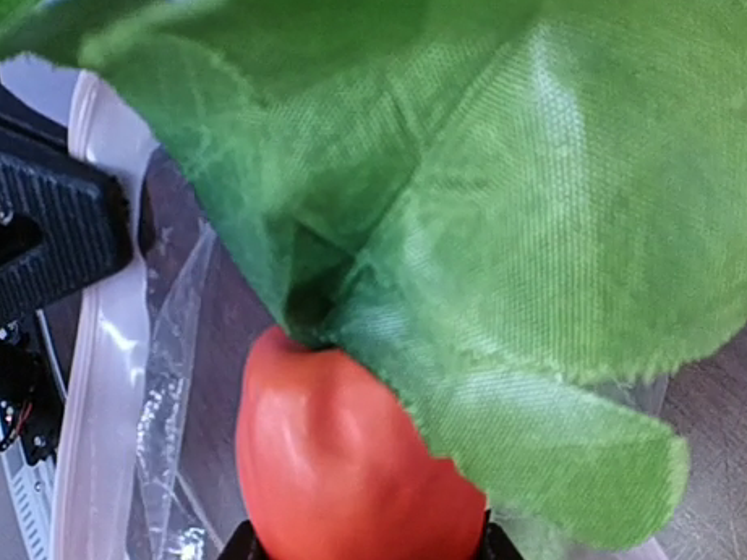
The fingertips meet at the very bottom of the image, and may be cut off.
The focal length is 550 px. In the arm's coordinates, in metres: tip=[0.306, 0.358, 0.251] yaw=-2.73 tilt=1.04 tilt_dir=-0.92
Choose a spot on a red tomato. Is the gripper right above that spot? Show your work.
Red tomato: at (368, 525)
Going straight down, the gripper lands at: (380, 552)
Gap right in the picture ≈ 0.010 m (as if seen from straight overhead; perspective puts the point's pixel left of the landing spot)
Gap up in the picture ≈ 0.002 m
Picture right, in the arm's axes = (cos(yaw), sin(yaw)) = (cos(-2.73), sin(-2.73)) = (-0.916, -0.400)
Picture up, in the arm's axes = (-sin(yaw), cos(yaw)) = (0.400, -0.916)
Move = gap right × picture right + gap up × picture up = 0.010 × (-0.916, -0.400) + 0.002 × (0.400, -0.916) = (-0.008, -0.006) m
New position = tip + move = (0.306, 0.358) + (-0.008, -0.006) = (0.298, 0.352) m
Length of the move = √((-0.008)² + (-0.006)²) = 0.010 m
Lined up (within 0.02 m)? 0.010 < 0.02, so yes
